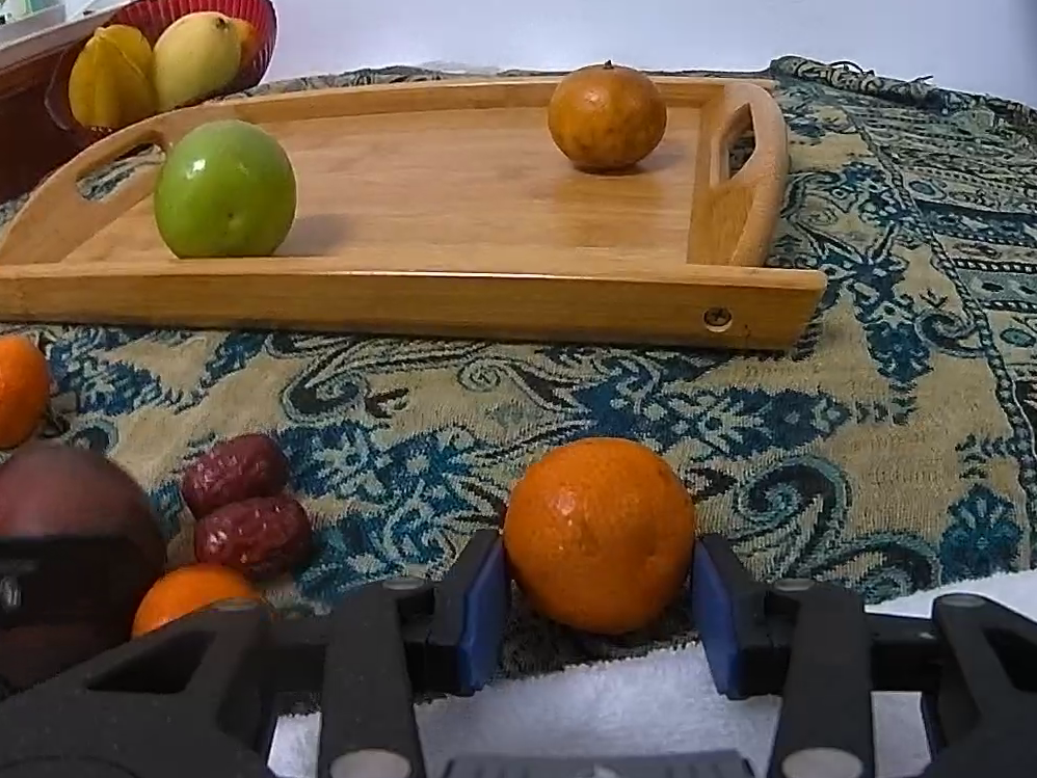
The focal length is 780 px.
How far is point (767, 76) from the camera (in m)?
0.612
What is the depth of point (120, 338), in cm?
27.0
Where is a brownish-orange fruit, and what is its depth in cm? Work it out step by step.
Location: (606, 117)
Edge pixels: (548, 116), (666, 116)
Size in pixels = 666 - 548 = 118 px
Real size ≈ 5.4 cm
Distance from the camera = focal length * real size / size in pixels = 780 * 5.4 / 118 = 35.7 cm
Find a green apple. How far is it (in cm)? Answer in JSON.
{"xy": [224, 197], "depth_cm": 25.3}
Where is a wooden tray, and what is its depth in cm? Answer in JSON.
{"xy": [444, 216], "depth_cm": 31.6}
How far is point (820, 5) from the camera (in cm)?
66.6
